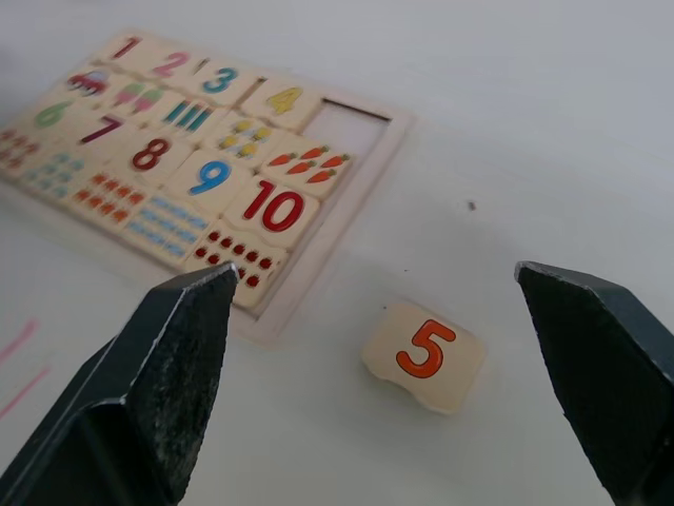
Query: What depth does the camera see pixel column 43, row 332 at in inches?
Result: 6.4 inches
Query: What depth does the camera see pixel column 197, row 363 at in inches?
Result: 3.0 inches
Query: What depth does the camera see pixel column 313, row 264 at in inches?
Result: 6.5 inches
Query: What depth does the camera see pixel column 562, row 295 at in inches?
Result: 3.3 inches
